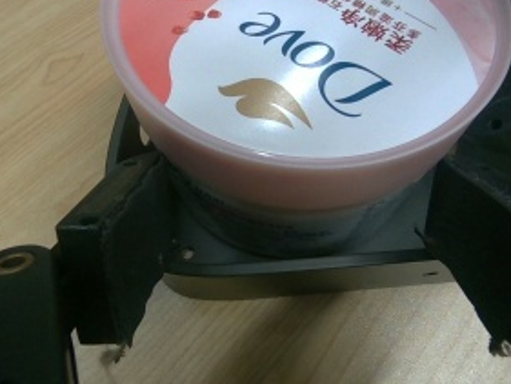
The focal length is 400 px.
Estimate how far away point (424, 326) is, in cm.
12.7
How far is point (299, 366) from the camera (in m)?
0.122
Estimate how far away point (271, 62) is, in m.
0.071
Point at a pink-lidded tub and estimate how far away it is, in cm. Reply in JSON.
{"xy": [310, 60], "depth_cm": 7.2}
